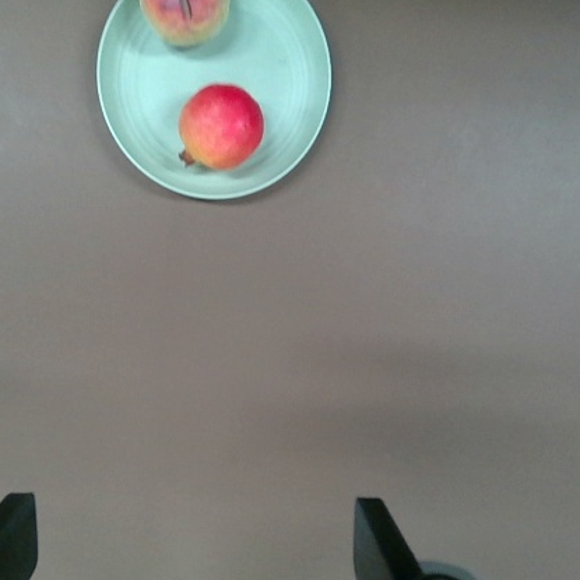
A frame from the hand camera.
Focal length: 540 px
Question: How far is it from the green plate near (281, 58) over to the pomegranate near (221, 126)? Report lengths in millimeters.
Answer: 118 millimeters

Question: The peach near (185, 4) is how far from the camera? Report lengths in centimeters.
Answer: 46.6 centimeters

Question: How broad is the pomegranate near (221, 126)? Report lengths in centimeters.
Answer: 7.9 centimeters

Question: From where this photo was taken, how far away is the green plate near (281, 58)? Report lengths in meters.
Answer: 0.544 meters

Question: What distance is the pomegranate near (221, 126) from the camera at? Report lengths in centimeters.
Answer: 49.1 centimeters

